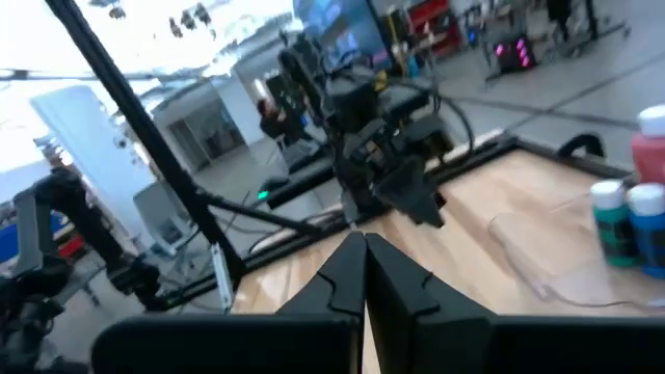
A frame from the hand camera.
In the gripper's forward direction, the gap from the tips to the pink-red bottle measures 9 inches.
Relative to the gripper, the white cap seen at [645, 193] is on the right.
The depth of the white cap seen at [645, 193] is 13 inches.
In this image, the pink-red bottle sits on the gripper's right.
